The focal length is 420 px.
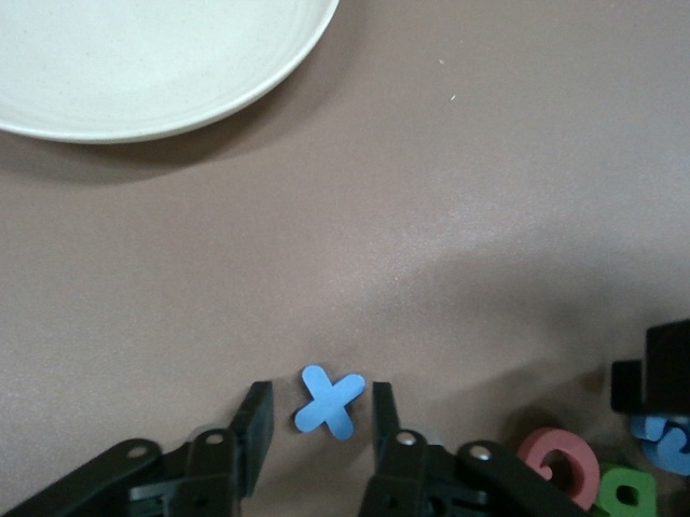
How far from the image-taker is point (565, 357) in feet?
0.59

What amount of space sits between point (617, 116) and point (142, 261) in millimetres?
235

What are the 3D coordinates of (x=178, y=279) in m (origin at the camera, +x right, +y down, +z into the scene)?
(-0.066, 0.006, 0.163)

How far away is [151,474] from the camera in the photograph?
0.11 meters

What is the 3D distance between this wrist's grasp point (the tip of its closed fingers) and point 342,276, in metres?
0.06

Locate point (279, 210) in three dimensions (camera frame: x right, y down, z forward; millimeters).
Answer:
(-29, -22, 175)

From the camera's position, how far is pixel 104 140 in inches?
5.66

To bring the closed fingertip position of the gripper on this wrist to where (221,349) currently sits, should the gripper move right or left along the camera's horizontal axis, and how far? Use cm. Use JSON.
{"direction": "left", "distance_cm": 3.8}

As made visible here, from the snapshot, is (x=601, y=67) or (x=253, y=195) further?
(x=601, y=67)

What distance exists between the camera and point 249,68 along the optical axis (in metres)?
0.18

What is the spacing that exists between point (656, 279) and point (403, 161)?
0.429 feet

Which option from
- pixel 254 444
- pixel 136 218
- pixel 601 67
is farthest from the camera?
pixel 601 67

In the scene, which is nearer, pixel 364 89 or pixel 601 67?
pixel 364 89

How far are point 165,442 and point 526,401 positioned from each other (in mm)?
142

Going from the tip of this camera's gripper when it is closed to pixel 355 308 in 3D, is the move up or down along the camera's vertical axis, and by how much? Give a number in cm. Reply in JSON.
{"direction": "up", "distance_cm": 4.4}

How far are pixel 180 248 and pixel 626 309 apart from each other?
19.6 centimetres

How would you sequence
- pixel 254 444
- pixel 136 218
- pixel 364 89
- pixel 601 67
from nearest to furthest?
pixel 254 444
pixel 136 218
pixel 364 89
pixel 601 67

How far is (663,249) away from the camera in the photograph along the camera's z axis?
0.650ft

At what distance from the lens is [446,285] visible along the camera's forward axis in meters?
0.18

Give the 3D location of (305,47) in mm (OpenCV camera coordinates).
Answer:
(-17, -83, 160)

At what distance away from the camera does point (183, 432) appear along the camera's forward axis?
0.495 ft

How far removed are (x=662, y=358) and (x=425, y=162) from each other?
11.5 centimetres

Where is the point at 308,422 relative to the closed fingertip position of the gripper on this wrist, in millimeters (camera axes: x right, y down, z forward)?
(-4, -4, -13)

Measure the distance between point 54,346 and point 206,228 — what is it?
69mm

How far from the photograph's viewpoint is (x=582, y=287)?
0.615 feet

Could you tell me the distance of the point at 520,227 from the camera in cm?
18.9

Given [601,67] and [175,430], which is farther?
[601,67]
